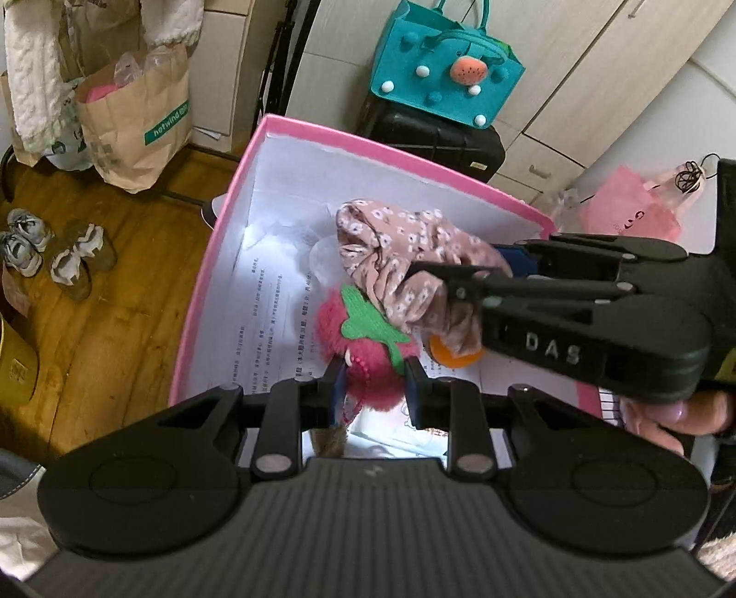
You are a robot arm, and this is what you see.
Between point (298, 268) and point (271, 468), the one that comes first in depth is point (271, 468).
Taking point (577, 249) as the reference, point (634, 181) is farther away by 24.0 in.
Seen from the camera, point (548, 100) lies at a depth of 32.2 in.
Relative to the camera, point (136, 268) sits at a depth of 32.7 in.
From point (634, 181) to point (321, 413) it is 43.1 in.
The picture puts point (321, 413) at a depth of 4.0 in.
